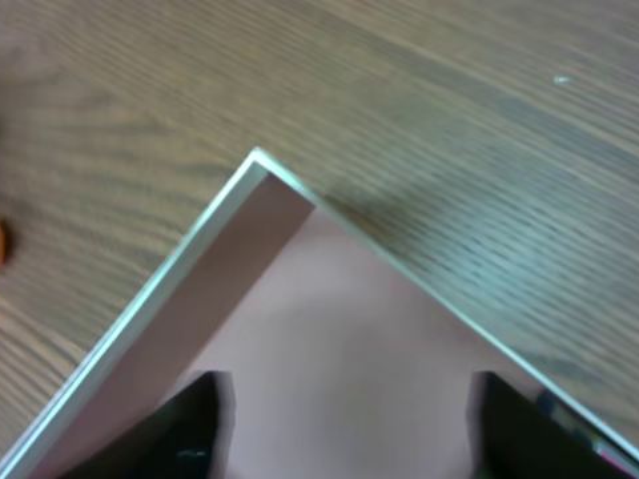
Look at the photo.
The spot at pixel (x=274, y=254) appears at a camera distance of 8.2 inches.
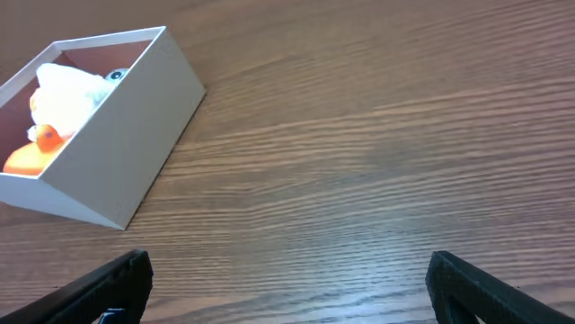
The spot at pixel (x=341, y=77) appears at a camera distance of 12.5 inches.
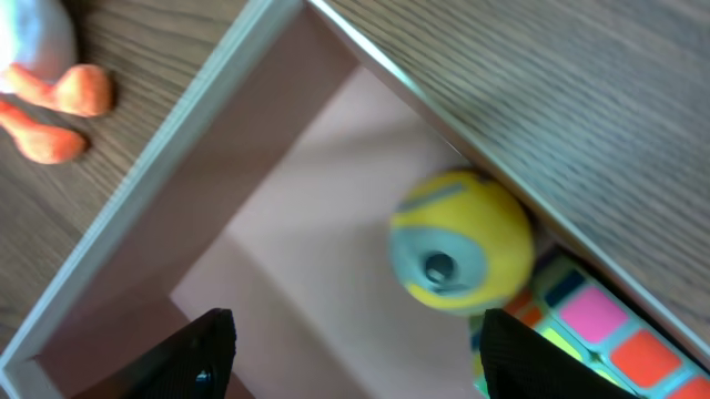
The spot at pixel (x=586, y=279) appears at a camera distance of 4.7 inches.
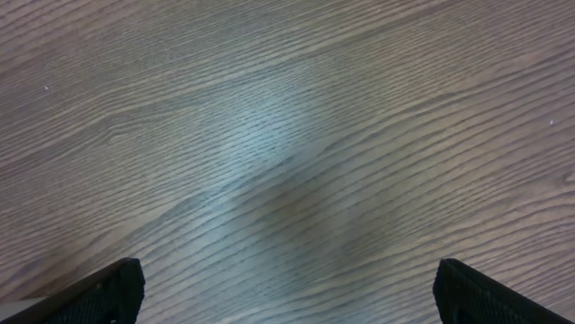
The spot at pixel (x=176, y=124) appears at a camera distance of 11.5 inches.
